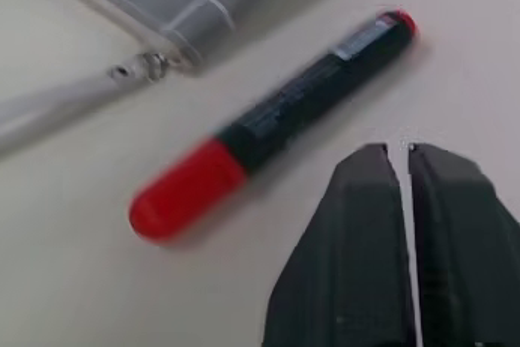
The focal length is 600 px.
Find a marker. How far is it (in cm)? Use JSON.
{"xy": [217, 170], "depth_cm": 17.5}
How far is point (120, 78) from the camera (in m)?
0.218
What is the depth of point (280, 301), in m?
0.066
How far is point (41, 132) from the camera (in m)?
0.203
